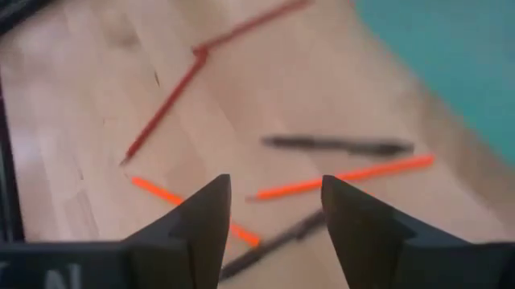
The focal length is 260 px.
Query: To push the orange pencil at (417,161) toward the red pencil at (201,59), should I put my hand on the left or right side of the orange pencil at (417,161), as seen from the camera? Format: JSON
Result: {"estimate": "right"}
Query: In the camera's view, should the gripper head right or left to get from the red pencil at (201,59) to the orange pencil at (417,161)? Format: JSON
Result: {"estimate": "right"}
Query: In a y-up frame laid over the photo, is the y component of the offset vector from the red pencil at (201,59) toward the orange pencil at (417,161) positive or negative? Format: JSON
Result: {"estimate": "negative"}
